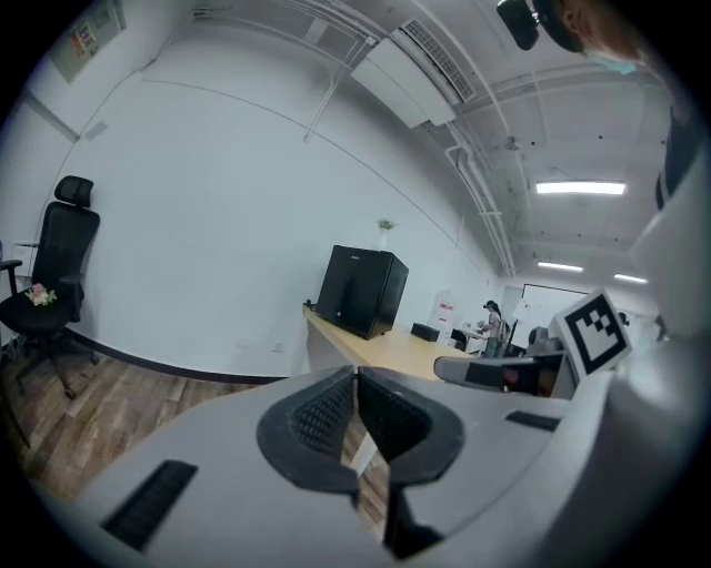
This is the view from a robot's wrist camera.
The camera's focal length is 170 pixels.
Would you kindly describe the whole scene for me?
This is a wide fisheye view of an indoor room with white walls, a wood-look floor and exposed pipes along the ceiling. A black mini fridge stands on a long wooden-topped counter by the wall, and a black office chair with flowers on its seat is on the left. Dark gripper fingers are in the foreground, and people can be seen on the right side, one of them further back in the room.
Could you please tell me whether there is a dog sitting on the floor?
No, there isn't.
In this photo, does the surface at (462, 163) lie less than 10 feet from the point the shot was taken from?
yes
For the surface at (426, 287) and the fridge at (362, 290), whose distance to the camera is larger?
the surface at (426, 287)
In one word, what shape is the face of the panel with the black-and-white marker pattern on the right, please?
Square
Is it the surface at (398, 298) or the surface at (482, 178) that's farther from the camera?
the surface at (482, 178)
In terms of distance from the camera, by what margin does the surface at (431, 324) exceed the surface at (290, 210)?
approx. 4.0 feet
